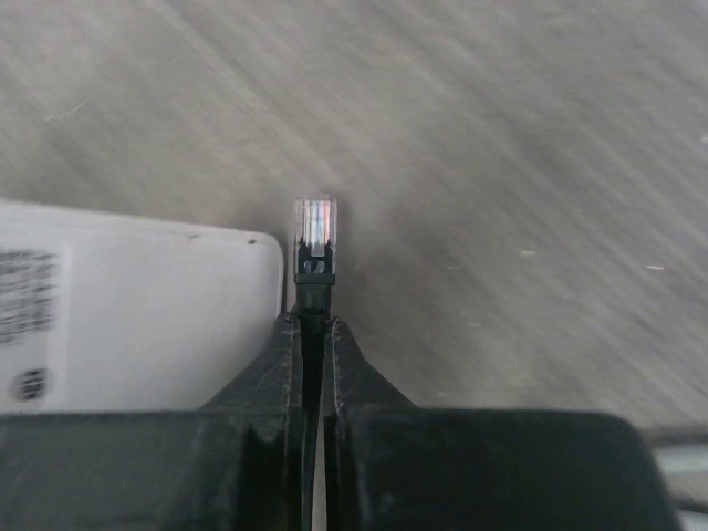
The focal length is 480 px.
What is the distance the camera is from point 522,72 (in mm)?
136

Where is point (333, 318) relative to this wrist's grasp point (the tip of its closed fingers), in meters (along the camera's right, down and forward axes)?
(0.006, -0.005, -0.010)

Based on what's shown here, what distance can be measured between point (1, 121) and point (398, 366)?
6.62 inches

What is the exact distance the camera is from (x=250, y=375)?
0.309ft

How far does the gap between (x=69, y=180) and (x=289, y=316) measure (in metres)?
0.099

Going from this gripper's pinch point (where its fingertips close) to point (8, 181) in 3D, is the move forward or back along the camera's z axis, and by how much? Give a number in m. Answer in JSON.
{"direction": "forward", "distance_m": 0.021}

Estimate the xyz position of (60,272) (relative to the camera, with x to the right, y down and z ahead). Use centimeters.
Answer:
(-4.9, 0.1, 7.7)

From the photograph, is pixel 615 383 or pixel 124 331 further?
pixel 615 383

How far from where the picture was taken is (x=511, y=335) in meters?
0.142

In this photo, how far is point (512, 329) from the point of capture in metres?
0.142

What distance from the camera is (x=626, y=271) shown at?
5.32 inches

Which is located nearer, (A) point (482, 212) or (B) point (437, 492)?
(B) point (437, 492)

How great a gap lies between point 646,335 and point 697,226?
1.25 inches

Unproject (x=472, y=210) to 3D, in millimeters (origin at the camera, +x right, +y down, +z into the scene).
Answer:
(34, -16, 141)

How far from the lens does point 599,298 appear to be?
5.39 inches

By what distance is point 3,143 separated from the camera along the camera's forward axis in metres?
0.169

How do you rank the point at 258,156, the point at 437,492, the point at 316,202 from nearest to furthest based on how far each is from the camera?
1. the point at 437,492
2. the point at 316,202
3. the point at 258,156

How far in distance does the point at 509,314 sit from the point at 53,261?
116mm

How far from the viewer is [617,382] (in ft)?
0.450

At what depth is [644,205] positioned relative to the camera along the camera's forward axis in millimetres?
133

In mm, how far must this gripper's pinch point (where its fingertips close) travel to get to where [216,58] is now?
93

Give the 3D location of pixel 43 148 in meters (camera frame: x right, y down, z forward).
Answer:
(-0.112, -0.042, 0.166)

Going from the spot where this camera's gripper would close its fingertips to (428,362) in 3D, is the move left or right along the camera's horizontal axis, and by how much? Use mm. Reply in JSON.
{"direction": "right", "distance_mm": 34}

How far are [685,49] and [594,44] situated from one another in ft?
0.071

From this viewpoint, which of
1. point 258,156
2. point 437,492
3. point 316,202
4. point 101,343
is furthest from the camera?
point 258,156

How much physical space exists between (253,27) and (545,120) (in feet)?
0.303
